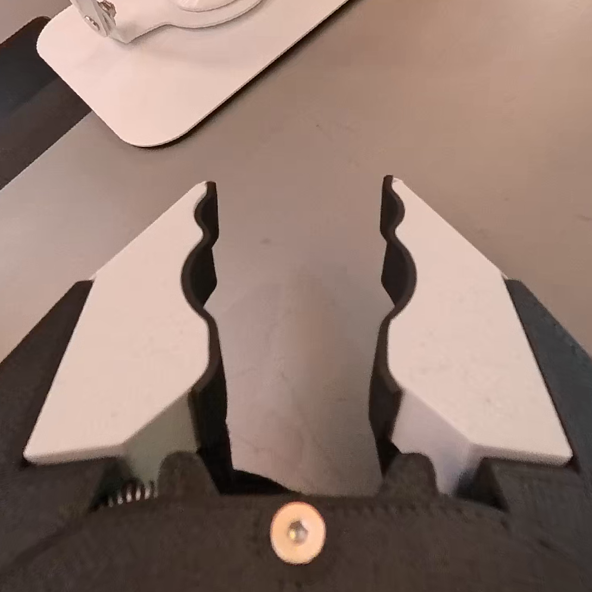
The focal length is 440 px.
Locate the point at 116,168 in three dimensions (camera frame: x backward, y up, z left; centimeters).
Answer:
(-23.2, 7.2, 9.7)

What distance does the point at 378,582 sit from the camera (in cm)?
5.1

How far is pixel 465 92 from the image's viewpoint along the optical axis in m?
0.202

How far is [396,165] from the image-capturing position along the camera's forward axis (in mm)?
197

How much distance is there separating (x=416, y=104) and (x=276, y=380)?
0.147 m

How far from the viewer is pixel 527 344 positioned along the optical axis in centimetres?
7.8

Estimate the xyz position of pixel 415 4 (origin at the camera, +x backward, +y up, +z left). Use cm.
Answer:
(-22.6, 17.0, -7.0)

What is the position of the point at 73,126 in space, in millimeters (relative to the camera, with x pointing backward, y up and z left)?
(-249, 104, 132)

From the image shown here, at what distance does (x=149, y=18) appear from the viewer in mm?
257

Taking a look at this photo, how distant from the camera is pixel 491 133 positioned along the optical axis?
19.2 cm

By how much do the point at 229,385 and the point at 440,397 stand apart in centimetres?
12.3

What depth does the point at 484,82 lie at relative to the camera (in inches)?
7.90

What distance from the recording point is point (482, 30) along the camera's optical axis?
0.691 feet

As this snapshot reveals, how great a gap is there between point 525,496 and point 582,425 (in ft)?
0.052

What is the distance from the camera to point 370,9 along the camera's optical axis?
23.1cm
